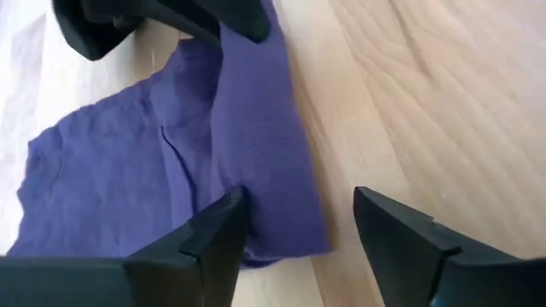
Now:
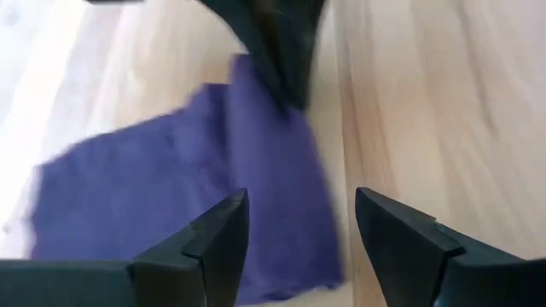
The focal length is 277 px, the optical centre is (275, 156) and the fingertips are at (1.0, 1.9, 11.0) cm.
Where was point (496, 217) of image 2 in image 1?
[454, 172]
